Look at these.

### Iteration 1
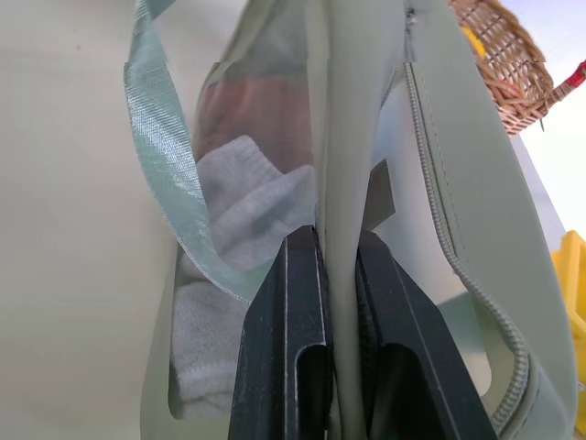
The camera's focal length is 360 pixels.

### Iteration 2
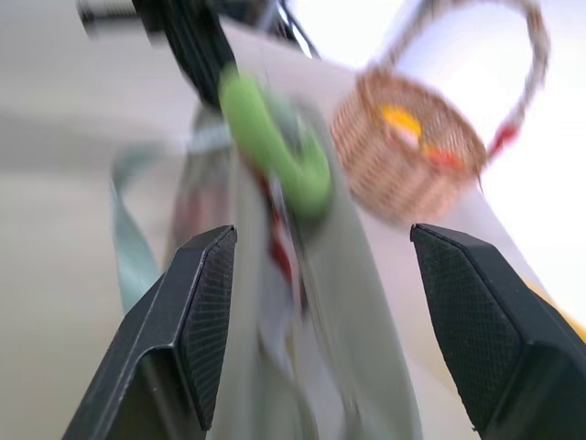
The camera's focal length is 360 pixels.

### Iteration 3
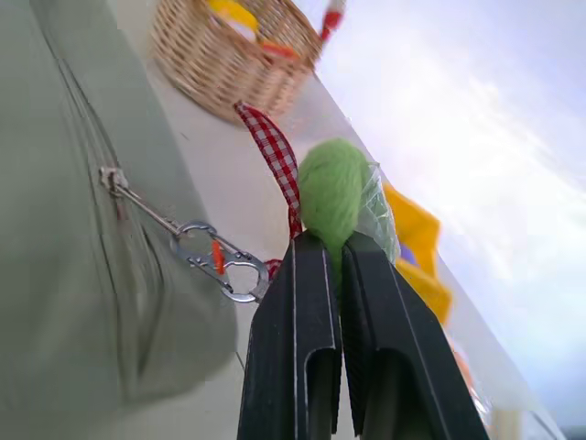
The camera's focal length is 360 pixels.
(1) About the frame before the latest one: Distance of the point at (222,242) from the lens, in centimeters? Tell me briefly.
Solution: Roughly 8.6cm.
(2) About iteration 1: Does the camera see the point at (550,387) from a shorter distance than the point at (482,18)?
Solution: Yes
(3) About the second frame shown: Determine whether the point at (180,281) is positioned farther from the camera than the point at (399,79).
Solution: No
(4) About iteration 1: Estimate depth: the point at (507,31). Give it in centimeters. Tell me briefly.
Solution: Close to 39.7cm.
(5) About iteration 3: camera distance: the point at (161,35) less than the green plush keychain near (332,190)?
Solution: No
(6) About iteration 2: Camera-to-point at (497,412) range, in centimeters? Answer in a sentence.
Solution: It's about 6.4cm away.
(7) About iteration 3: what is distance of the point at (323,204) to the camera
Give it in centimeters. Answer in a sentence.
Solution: It's about 8.9cm away.
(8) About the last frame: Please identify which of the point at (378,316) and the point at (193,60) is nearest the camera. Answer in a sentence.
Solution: It's the point at (378,316).
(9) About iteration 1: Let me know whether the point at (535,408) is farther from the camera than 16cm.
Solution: No
